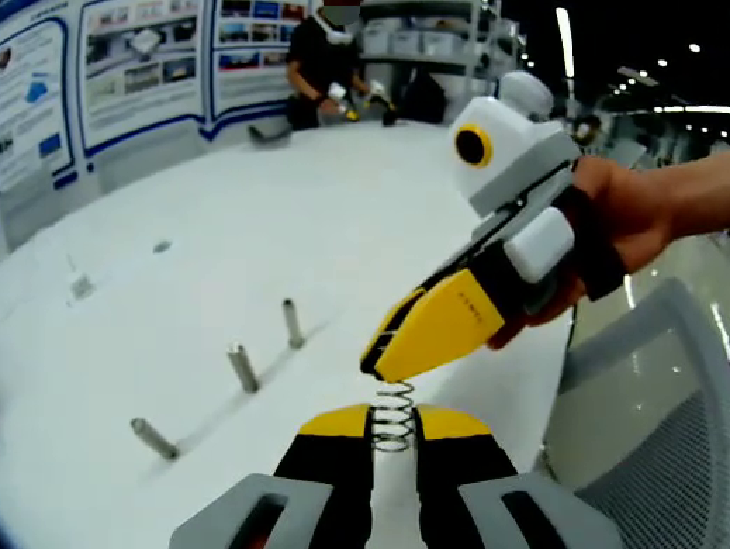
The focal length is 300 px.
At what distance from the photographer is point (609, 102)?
11.631 ft

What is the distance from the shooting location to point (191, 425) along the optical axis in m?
0.212

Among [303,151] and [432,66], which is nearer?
[303,151]

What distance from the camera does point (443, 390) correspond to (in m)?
0.259

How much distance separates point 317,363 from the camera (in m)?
0.282

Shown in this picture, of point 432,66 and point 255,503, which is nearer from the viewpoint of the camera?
point 255,503

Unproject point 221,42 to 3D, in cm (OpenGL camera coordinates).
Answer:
(-109.4, 166.9, -150.6)

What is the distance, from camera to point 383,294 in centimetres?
36.8

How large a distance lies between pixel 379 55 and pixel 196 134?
1971mm

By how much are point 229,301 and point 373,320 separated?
0.179 m

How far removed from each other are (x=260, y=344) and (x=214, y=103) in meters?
2.244

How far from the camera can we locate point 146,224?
1.670 ft

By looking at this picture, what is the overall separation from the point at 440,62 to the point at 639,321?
2438mm

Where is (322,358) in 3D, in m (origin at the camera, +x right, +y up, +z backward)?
(-0.043, -0.083, -0.288)

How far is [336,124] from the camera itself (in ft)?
4.678

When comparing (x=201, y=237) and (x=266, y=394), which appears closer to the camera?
(x=266, y=394)

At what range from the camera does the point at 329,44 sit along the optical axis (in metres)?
1.141
